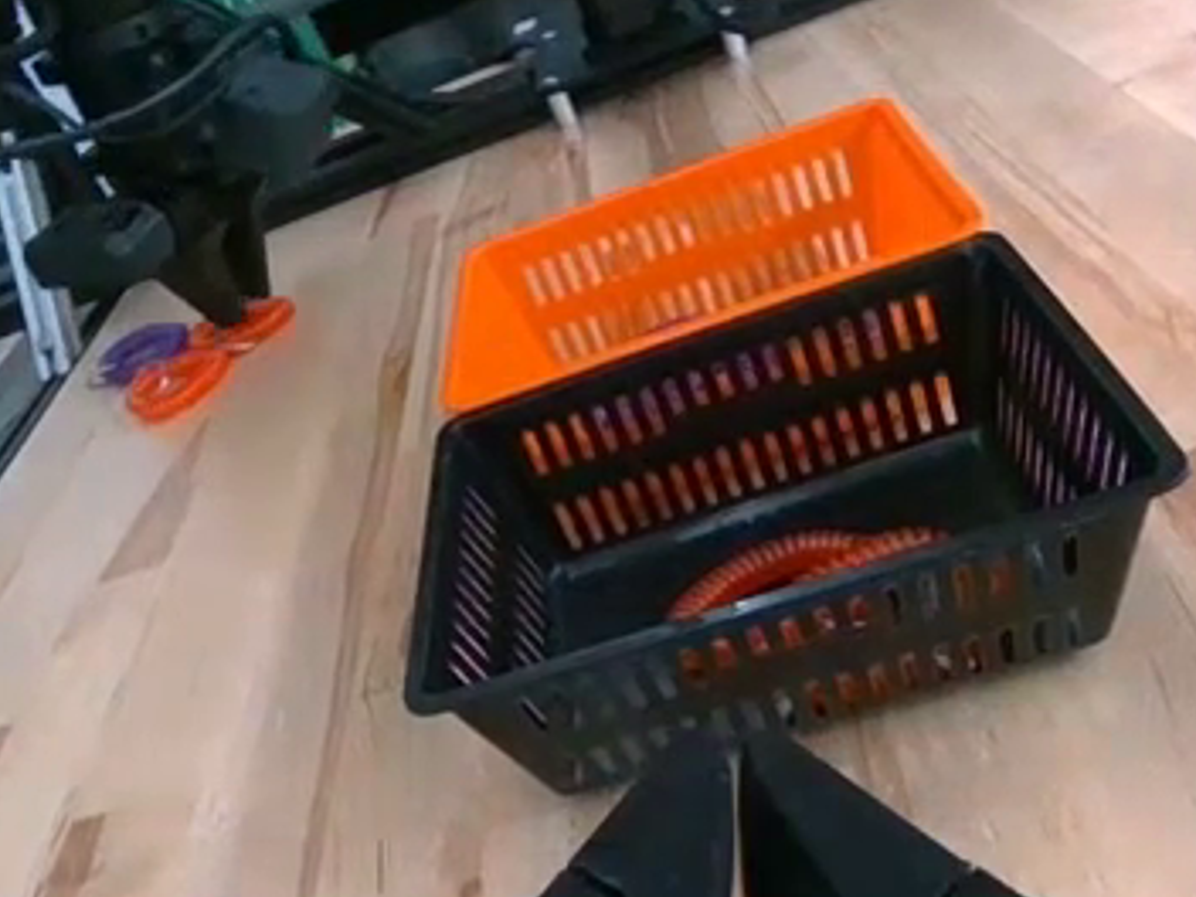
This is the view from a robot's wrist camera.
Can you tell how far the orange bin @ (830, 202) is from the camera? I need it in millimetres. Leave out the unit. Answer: 376
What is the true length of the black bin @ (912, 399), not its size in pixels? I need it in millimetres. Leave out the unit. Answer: 153
